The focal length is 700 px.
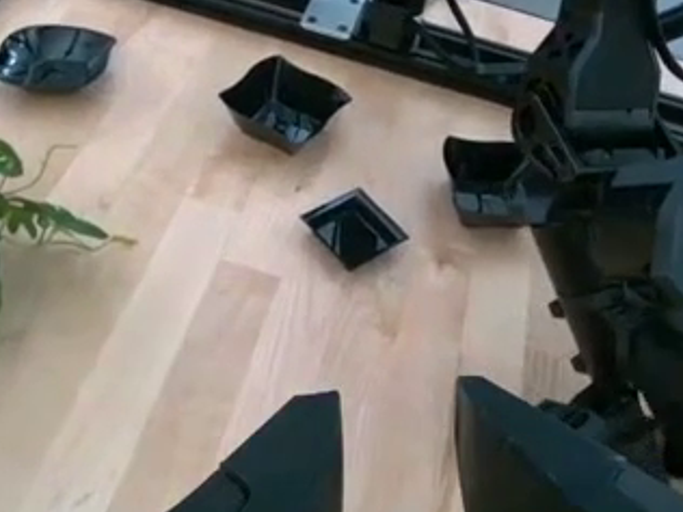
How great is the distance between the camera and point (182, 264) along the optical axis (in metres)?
0.51

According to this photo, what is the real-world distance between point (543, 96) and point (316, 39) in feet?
1.13

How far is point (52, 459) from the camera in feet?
1.33

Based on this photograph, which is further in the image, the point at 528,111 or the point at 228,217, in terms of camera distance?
the point at 228,217

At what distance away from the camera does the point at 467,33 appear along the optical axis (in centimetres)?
70.4

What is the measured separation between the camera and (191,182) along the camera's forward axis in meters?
0.56

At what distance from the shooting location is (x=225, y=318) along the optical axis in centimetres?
49.0

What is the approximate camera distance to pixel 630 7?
0.38m

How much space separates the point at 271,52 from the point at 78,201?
261 mm

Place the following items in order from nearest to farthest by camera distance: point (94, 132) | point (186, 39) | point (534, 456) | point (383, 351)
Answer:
point (534, 456) < point (383, 351) < point (94, 132) < point (186, 39)

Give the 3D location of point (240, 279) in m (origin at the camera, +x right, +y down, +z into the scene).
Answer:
(-0.074, 0.018, 0.512)

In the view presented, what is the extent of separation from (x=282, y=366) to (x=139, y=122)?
261 mm

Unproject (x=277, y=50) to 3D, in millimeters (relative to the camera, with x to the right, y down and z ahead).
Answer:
(-63, -201, 692)

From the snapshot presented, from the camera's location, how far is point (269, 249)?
0.54 meters

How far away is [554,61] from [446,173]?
227mm

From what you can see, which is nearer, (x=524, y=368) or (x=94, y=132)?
(x=524, y=368)

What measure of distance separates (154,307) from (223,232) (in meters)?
0.09

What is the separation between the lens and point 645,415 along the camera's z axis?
428mm

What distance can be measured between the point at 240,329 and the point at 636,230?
26.3 cm

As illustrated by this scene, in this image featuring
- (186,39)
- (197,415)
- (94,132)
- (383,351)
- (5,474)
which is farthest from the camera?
(186,39)

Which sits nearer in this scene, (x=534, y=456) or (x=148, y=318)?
(x=534, y=456)

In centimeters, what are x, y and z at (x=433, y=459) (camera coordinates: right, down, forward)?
(5.9, 13.2, 45.1)

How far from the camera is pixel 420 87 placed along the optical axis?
27.47 inches
